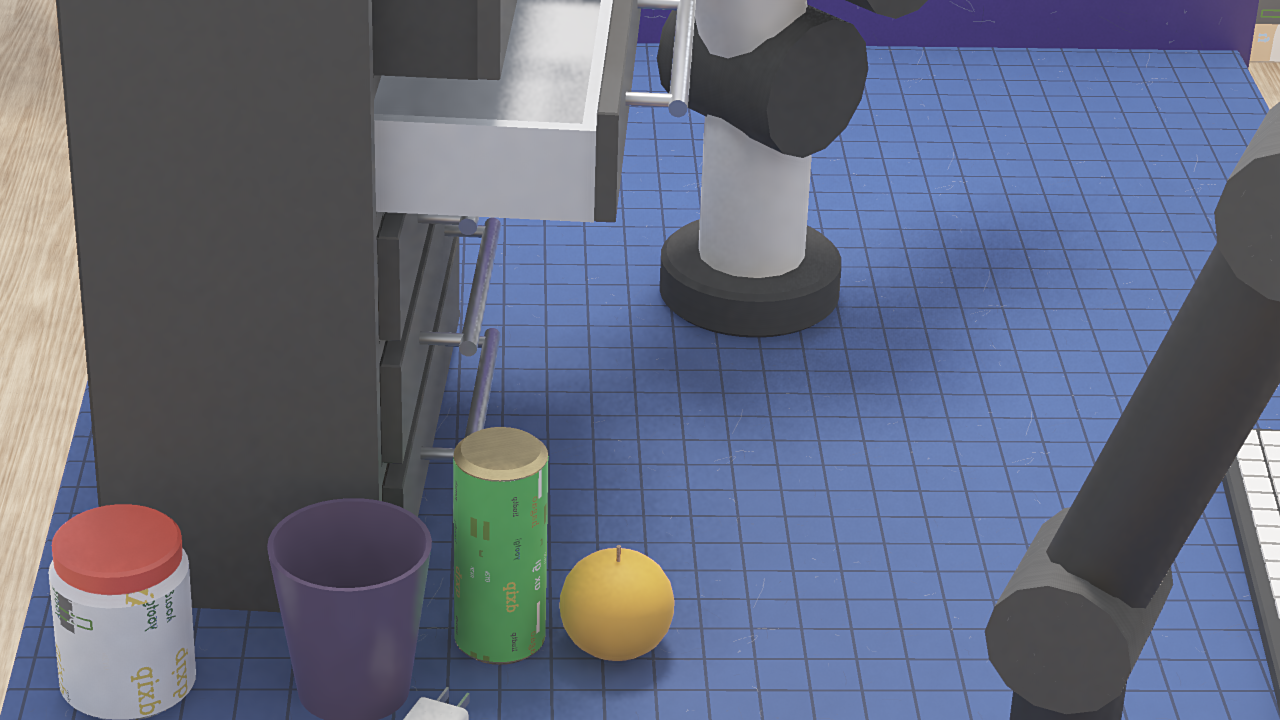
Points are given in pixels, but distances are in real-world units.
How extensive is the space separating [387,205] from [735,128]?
0.421 metres

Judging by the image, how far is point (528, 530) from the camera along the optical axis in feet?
5.085

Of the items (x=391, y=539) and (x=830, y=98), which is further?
(x=830, y=98)

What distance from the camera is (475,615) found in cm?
157.7

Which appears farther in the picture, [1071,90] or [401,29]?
[1071,90]

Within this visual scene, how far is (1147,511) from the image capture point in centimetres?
128.4

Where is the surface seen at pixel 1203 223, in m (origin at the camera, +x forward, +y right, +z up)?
(2.097, 0.428, 0.104)

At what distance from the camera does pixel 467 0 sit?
1.451 m

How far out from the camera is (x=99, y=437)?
1576 mm

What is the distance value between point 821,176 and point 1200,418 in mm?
919

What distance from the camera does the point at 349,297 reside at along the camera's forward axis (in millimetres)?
1521

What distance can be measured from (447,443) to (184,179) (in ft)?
1.197

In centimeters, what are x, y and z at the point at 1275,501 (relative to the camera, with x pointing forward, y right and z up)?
(174.3, 40.1, -8.9)

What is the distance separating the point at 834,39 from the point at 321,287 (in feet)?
1.573

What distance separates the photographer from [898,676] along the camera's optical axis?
5.241ft

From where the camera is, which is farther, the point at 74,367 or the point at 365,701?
the point at 74,367

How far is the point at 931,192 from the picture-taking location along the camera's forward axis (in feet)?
6.980
